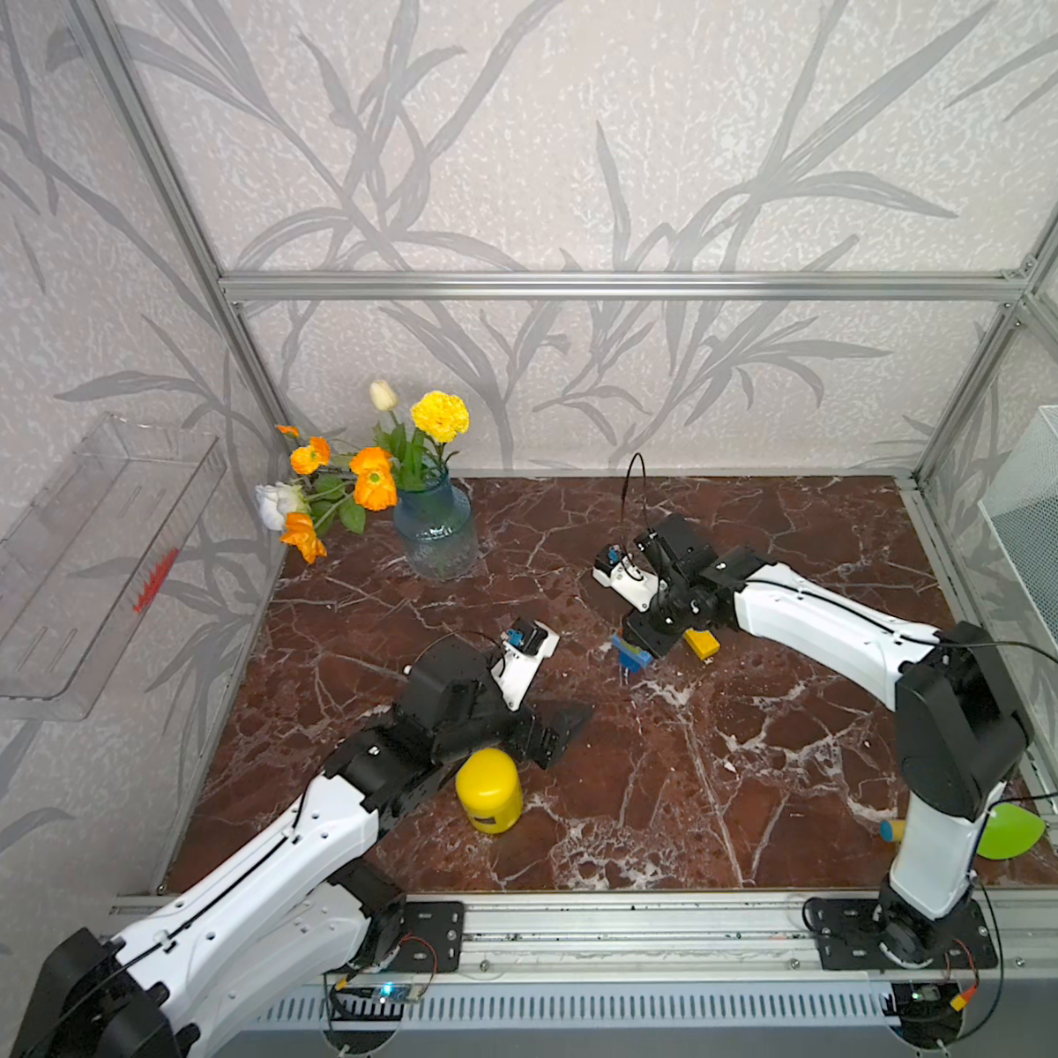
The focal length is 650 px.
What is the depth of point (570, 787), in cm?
86.5
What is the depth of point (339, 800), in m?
0.538
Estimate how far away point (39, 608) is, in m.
0.676
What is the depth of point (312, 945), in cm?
57.7
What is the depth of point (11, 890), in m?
0.645
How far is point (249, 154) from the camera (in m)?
0.837
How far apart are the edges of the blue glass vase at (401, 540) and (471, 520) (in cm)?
11.1
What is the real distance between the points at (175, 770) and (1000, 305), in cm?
138.2
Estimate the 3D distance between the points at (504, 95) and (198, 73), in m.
0.359
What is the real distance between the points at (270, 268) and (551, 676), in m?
0.732
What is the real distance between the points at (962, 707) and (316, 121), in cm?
96.3
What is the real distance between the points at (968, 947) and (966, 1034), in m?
0.083
